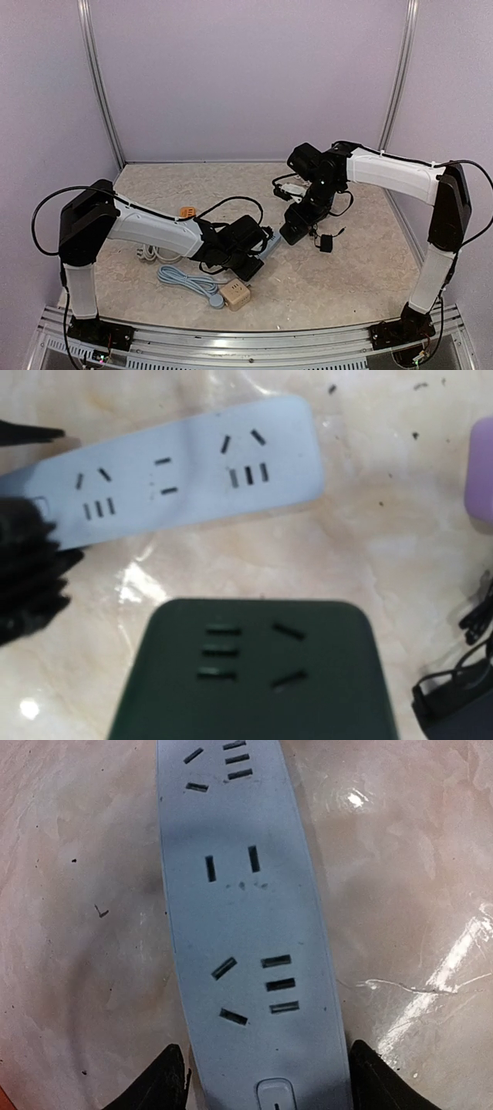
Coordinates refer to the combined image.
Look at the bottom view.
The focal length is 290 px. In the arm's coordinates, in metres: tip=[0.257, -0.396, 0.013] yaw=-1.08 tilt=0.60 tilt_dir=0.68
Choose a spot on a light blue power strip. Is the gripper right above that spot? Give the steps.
Light blue power strip: pixel (246, 905)
Where the gripper would land: (265, 1057)
Offset right in the image ≈ -0.001 m
Offset up in the image ≈ 0.051 m
Image right, in the arm's axes = (cos(yaw), sin(yaw)) = (cos(-1.08), sin(-1.08)) = (0.471, -0.882)
Image up, in the arm's axes = (-sin(yaw), cos(yaw)) = (0.882, 0.471)
Move = offset right × image right + offset up × image up = -0.001 × (0.471, -0.882) + 0.051 × (0.882, 0.471) = (0.045, 0.025) m
New position = tip + move = (0.257, -0.396) + (0.045, 0.025) = (0.302, -0.371) m
Length of the move = √(0.045² + 0.025²) = 0.051 m
Lined up (within 0.02 m)? 0.051 ≥ 0.02, so no
